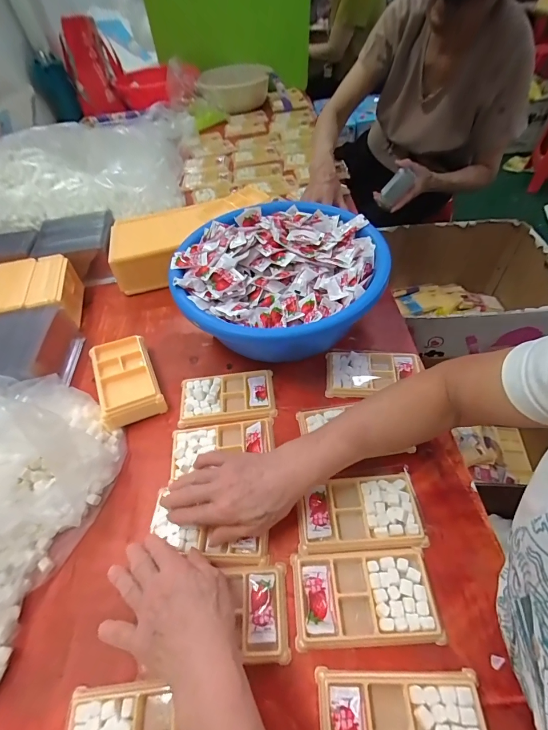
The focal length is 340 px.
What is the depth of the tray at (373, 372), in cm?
50.3
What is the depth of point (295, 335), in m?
0.481
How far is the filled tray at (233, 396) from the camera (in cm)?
49.9
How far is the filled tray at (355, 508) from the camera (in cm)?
38.8
